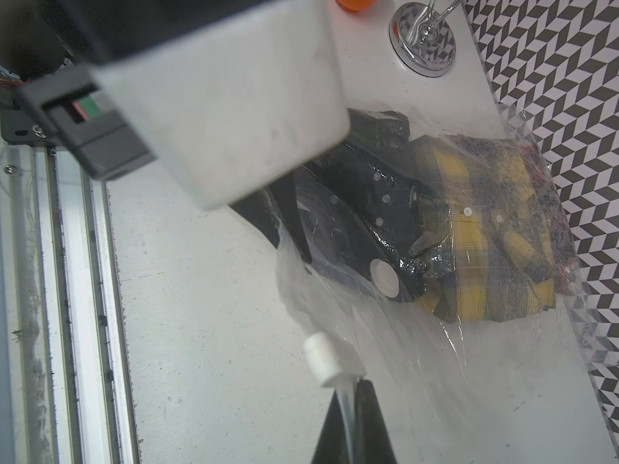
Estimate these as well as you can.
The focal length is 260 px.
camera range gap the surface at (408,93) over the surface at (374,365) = 15 cm.
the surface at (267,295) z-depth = 35 cm.
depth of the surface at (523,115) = 51 cm.
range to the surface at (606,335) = 42 cm.
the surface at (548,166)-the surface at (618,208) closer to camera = The surface at (618,208).
